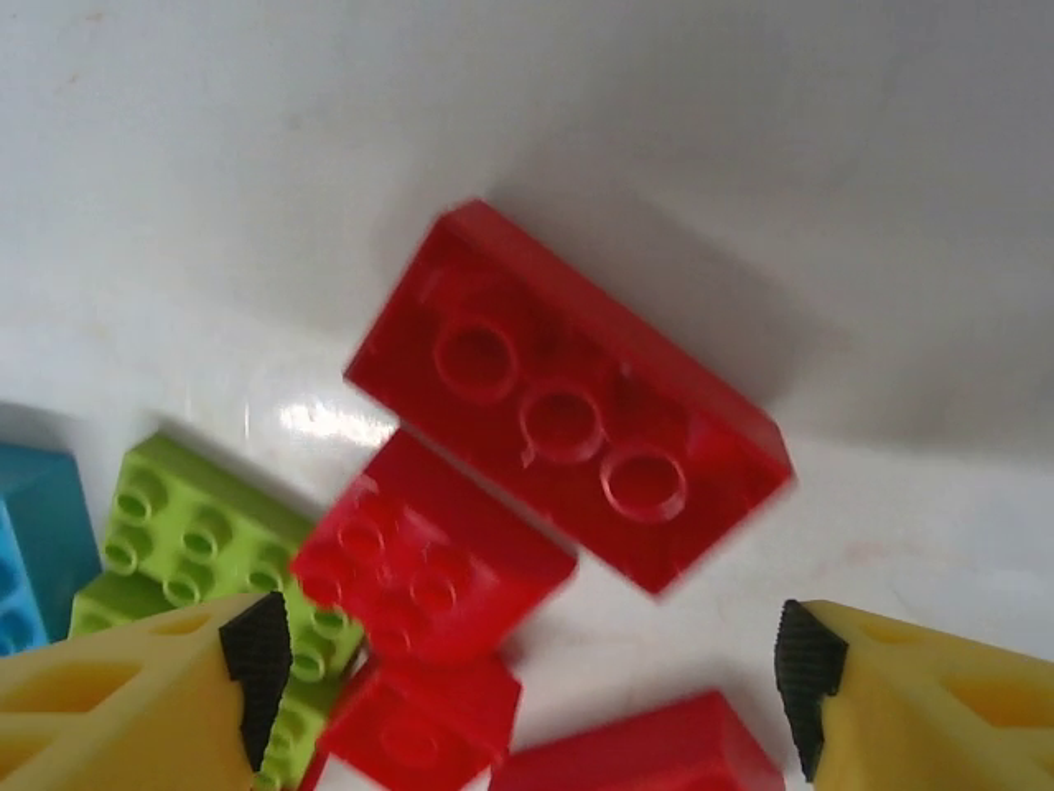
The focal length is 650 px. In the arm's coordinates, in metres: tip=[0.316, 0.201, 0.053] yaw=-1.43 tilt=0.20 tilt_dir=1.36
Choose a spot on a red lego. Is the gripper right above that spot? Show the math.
Red lego: pixel (496, 350)
Going straight down, the gripper lands at: (568, 491)
Offset right in the image ≈ -0.010 m
Offset up in the image ≈ 0.036 m
Image right, in the arm's axes = (cos(yaw), sin(yaw)) = (cos(-1.43), sin(-1.43)) = (0.140, -0.990)
Image up, in the arm's axes = (-sin(yaw), cos(yaw)) = (0.990, 0.140)
Move = offset right × image right + offset up × image up = -0.010 × (0.140, -0.990) + 0.036 × (0.990, 0.140) = (0.034, 0.015) m
New position = tip + move = (0.316, 0.201) + (0.034, 0.015) = (0.350, 0.216) m
Length of the move = √(0.034² + 0.015²) = 0.037 m
Lined up (within 0.02 m)? 0.037 ≥ 0.02, so no
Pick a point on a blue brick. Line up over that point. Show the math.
Blue brick: pixel (50, 556)
Going straight down, the gripper lands at: (568, 491)
Offset right in the image ≈ -0.121 m
Offset up in the image ≈ -0.026 m
Image right, in the arm's axes = (cos(yaw), sin(yaw)) = (cos(-1.43), sin(-1.43)) = (0.140, -0.990)
Image up, in the arm's axes = (-sin(yaw), cos(yaw)) = (0.990, 0.140)
Move = offset right × image right + offset up × image up = -0.121 × (0.140, -0.990) + (-0.026) × (0.990, 0.140) = (-0.043, 0.116) m
New position = tip + move = (0.316, 0.201) + (-0.043, 0.116) = (0.273, 0.317) m
Length of the move = √((-0.043)² + 0.116²) = 0.124 m
Already lined up (within 0.02 m)? 0.124 ≥ 0.02, so no
